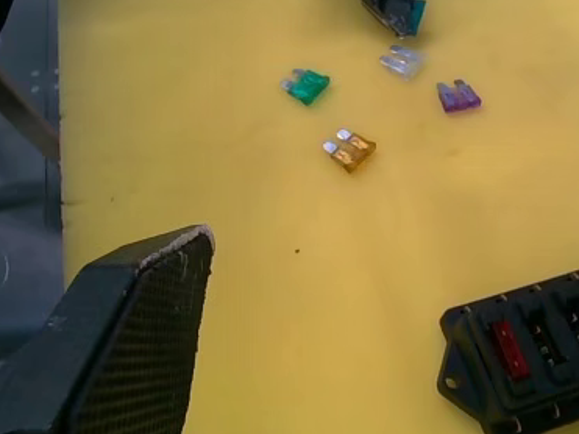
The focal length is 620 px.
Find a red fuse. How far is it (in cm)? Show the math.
Pixel: (507, 348)
Endpoints: (498, 323), (521, 378)
Apparent size = √((521 - 498)² + (378 - 323)²) = 60 px
Real size ≈ 1.9 cm
Distance = focal length · real size / apparent size = 620 · 1.9 / 60 = 19.6 cm
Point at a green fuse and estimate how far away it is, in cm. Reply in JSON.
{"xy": [308, 86], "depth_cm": 29.3}
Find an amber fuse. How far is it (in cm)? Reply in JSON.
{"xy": [348, 149], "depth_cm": 27.5}
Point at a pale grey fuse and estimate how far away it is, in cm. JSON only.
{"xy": [403, 60], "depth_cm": 31.2}
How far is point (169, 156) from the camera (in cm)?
26.8
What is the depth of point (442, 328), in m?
0.232
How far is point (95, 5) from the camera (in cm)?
31.5
